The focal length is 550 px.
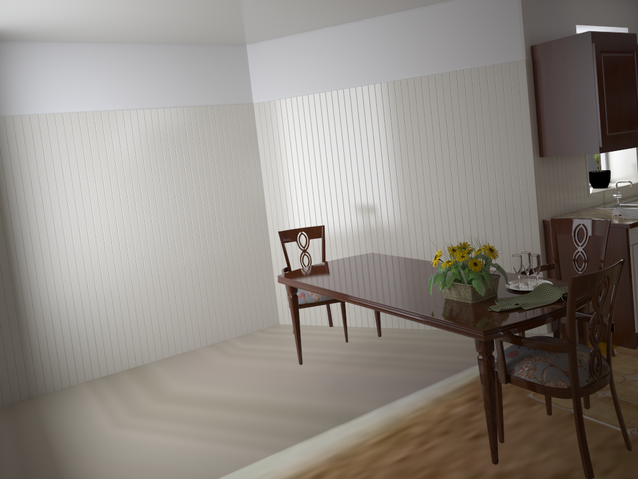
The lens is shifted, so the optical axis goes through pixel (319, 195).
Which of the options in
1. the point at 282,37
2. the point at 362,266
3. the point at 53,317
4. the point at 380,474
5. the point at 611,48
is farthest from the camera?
the point at 282,37

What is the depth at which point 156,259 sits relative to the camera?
14.1 feet

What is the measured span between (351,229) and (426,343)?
3.50 ft

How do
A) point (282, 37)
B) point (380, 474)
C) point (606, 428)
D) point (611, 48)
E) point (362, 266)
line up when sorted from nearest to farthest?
point (380, 474) → point (606, 428) → point (362, 266) → point (611, 48) → point (282, 37)

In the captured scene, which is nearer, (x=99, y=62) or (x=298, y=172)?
(x=99, y=62)

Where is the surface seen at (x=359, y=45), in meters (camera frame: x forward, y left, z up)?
(4.30, -0.31, 1.17)

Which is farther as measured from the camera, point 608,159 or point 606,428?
point 608,159

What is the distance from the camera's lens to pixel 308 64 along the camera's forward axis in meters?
4.50

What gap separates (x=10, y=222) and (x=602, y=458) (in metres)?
3.73

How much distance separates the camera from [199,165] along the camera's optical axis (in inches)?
176

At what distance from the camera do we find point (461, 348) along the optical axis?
3.86m

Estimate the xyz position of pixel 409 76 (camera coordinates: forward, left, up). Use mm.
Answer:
(4166, -681, 899)

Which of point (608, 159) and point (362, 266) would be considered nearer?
point (362, 266)

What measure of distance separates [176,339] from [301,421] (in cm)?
168

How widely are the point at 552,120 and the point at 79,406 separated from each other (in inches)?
145

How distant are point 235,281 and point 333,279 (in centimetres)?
180

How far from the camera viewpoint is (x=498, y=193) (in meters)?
3.98

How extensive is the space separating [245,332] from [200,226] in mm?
1004

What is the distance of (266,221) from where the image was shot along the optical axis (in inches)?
190

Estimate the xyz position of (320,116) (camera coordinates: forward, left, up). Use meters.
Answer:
(4.50, -0.01, 0.64)

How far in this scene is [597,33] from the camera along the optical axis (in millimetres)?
3519

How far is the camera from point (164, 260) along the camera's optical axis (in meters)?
4.33

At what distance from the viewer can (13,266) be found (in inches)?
148
